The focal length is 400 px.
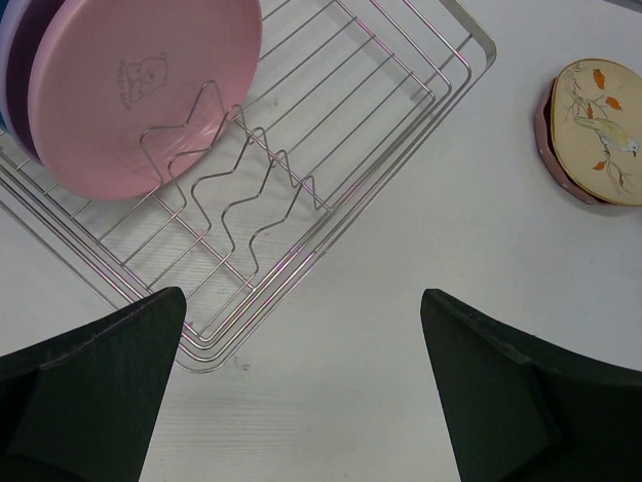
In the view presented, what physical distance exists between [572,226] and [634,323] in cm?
14.5

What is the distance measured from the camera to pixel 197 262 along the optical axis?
37.5 cm

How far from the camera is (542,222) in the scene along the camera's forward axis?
0.494 meters

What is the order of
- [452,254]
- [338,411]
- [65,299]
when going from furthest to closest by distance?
[452,254] > [338,411] > [65,299]

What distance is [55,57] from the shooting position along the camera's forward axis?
0.206 meters

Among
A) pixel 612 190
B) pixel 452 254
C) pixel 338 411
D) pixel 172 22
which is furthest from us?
pixel 612 190

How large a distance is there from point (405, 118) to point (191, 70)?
10.05 inches

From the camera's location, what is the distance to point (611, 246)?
517 millimetres

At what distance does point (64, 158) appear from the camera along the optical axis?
25.7cm

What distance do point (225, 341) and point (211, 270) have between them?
68 millimetres

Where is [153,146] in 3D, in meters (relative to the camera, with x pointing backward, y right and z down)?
(-0.334, -0.140, -0.079)

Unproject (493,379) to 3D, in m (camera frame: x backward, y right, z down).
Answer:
(-0.089, 0.039, 0.031)

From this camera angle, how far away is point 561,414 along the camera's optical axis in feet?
0.212

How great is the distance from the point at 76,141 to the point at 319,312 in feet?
0.827

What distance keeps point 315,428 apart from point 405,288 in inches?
6.58

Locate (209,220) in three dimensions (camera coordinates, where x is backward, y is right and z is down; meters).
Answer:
(-0.378, -0.106, -0.019)

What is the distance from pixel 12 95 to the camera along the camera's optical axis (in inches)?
8.57

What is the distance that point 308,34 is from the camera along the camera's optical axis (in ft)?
1.484

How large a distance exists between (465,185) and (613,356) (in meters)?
0.278

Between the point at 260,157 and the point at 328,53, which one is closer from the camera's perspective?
the point at 260,157

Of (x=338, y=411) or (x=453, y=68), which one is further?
(x=453, y=68)

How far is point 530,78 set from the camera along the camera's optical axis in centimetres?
53.5
